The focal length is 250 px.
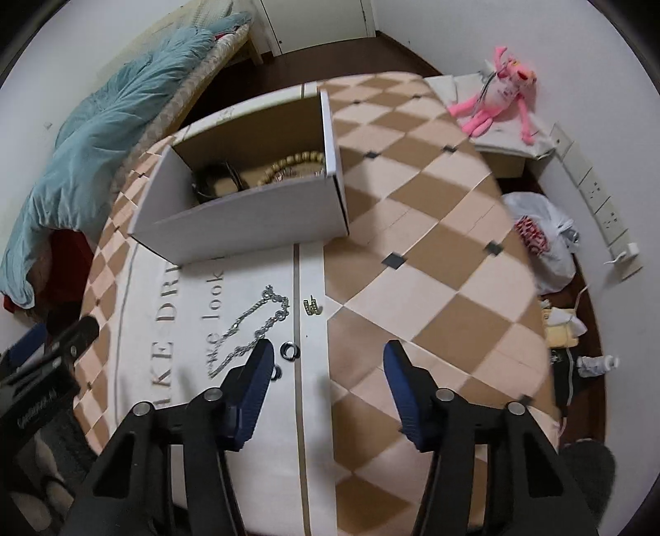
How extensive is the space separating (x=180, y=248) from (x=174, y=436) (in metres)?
0.177

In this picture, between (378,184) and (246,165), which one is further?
(246,165)

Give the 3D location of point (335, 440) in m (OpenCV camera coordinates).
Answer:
(0.005, 0.108, 0.147)

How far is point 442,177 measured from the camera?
206 mm

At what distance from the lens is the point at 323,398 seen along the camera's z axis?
16.0 centimetres

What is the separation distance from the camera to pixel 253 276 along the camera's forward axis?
0.207 metres

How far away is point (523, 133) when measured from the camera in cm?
48.1

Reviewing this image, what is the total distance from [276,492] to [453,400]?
155 mm

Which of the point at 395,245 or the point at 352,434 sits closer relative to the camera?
the point at 352,434

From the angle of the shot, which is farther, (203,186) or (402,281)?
(203,186)

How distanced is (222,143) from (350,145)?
0.138m

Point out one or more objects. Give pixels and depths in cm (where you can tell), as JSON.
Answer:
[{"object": "wooden bead bracelet", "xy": [295, 159]}, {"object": "silver chain", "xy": [248, 329]}, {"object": "black band", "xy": [210, 179]}, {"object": "plastic bag", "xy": [540, 243], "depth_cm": 41.4}, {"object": "open white cardboard box", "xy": [248, 218], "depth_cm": 17.1}, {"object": "pink plush toy", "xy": [494, 103], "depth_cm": 49.6}]

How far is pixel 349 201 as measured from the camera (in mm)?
216

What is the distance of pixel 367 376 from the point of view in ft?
0.525

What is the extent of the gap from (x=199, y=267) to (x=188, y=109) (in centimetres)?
85.7

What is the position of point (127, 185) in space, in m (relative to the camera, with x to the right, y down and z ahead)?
(-0.381, -0.181, 0.345)

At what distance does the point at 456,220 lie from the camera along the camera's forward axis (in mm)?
188

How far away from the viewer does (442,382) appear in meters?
0.147
